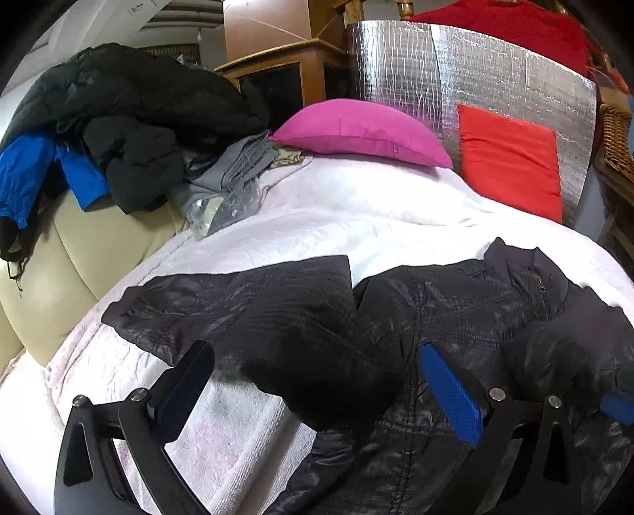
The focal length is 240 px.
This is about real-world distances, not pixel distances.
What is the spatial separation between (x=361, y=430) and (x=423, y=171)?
0.506 m

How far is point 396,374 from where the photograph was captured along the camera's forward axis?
17.4 centimetres

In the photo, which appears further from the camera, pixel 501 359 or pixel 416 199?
pixel 416 199

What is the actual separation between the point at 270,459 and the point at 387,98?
3.349ft

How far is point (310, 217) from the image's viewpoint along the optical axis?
0.485 meters

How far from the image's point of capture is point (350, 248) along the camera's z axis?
360 mm

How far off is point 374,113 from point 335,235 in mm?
305

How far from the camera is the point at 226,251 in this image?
40.5 centimetres

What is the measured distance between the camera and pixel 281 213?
20.63 inches

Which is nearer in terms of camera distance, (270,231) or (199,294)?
(199,294)

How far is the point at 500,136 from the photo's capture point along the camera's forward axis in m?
0.527

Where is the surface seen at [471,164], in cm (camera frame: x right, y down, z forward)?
(47.0, -32.5, 57.3)

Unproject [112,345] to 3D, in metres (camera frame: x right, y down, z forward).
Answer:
(-0.301, 0.107, 0.253)

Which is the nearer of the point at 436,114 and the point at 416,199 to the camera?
the point at 416,199

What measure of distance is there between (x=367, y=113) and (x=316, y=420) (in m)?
0.550

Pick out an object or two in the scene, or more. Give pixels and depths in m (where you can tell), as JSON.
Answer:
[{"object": "wicker basket", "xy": [618, 138]}, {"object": "white blanket", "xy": [317, 221], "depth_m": 0.461}, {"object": "pink pillow", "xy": [356, 131], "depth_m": 0.435}, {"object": "dark jacket", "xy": [455, 312], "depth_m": 0.232}, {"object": "red cushion", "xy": [511, 158]}]

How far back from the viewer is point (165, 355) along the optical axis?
0.201m

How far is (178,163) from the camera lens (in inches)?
15.21
